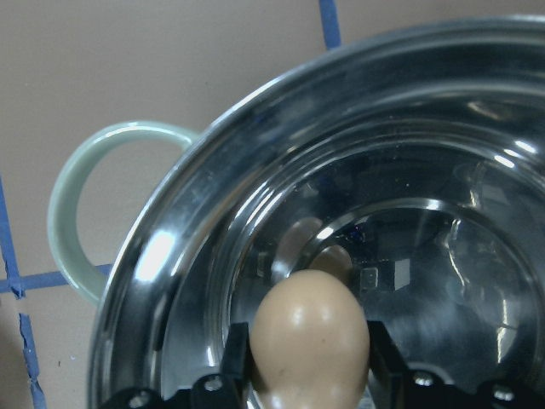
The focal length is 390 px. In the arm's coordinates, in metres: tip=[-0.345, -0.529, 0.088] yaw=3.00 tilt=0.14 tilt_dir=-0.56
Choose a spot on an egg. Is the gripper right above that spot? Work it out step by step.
Egg: pixel (309, 334)
Spot straight below the gripper: (305, 347)
Error right in the picture ≈ 0.003 m
Error up in the picture ≈ 0.017 m
Picture right, in the arm's axes = (cos(yaw), sin(yaw)) = (cos(3.00), sin(3.00)) = (-0.990, 0.141)
Picture up, in the arm's axes = (-sin(yaw), cos(yaw)) = (-0.141, -0.990)
Move = error right × picture right + error up × picture up = 0.003 × (-0.990, 0.141) + 0.017 × (-0.141, -0.990) = (-0.005, -0.016) m
New position = tip + move = (-0.345, -0.529) + (-0.005, -0.016) = (-0.350, -0.545) m
Length of the move = √((-0.005)² + (-0.016)²) = 0.017 m
Lined up (within 0.02 m)? 0.017 < 0.02, so yes
